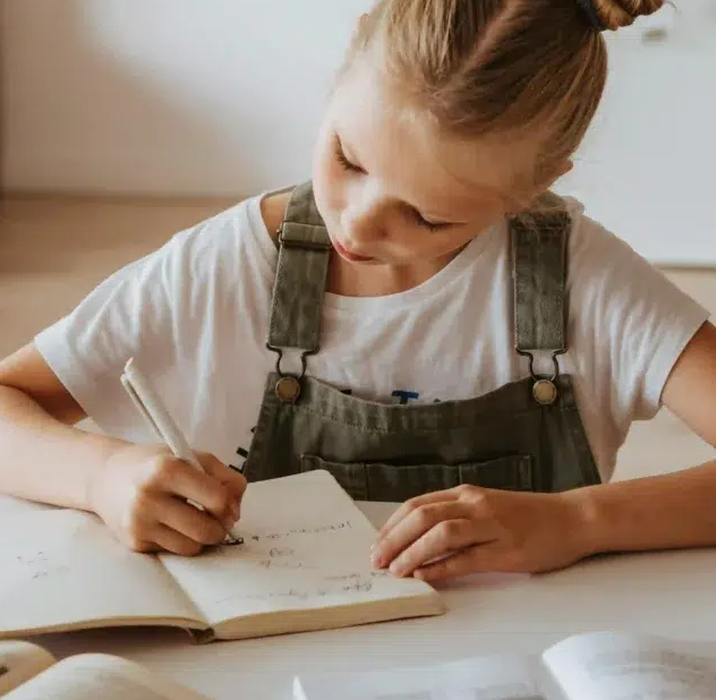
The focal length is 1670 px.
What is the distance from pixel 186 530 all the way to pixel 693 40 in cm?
278

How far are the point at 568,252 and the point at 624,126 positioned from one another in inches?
92.6

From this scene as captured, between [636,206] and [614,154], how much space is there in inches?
5.2

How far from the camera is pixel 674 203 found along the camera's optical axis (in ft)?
12.1

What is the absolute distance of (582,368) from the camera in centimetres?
136

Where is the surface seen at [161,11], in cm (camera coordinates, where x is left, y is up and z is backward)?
(47, 80, -395)

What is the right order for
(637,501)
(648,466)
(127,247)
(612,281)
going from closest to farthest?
(637,501)
(612,281)
(648,466)
(127,247)

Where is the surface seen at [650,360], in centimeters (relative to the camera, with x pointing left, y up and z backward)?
(-23, -1, -132)

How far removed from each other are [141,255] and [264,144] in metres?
0.53

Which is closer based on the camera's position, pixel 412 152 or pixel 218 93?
pixel 412 152

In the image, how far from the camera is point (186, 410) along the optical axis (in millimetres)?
1398

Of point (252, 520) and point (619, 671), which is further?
point (252, 520)

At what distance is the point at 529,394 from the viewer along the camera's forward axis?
4.48 feet

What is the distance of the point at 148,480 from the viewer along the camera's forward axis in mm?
1074

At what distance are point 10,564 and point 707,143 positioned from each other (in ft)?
9.34

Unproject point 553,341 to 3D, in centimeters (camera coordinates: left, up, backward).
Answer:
(-16, 1, -136)

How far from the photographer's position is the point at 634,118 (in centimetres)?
364

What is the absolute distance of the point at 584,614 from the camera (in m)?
1.03

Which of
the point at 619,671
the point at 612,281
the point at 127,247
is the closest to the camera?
the point at 619,671

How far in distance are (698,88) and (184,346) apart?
8.11 ft

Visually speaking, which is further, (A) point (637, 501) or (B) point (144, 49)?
(B) point (144, 49)

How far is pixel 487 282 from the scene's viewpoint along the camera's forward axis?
1.38 meters

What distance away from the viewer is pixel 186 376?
54.7 inches
